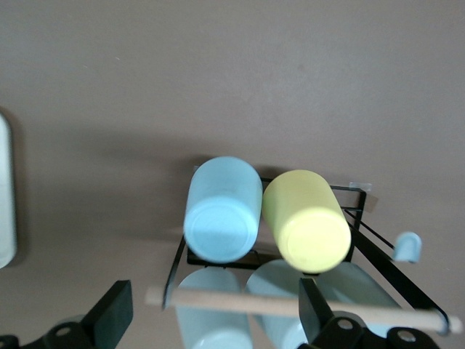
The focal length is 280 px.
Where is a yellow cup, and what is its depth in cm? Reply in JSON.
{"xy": [306, 229], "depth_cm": 21.8}
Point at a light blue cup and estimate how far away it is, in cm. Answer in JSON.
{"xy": [222, 217], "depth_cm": 21.2}
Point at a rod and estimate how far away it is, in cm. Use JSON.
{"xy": [290, 305], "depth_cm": 20.8}
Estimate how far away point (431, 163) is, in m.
0.378
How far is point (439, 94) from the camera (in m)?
0.357
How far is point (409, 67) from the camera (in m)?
0.347
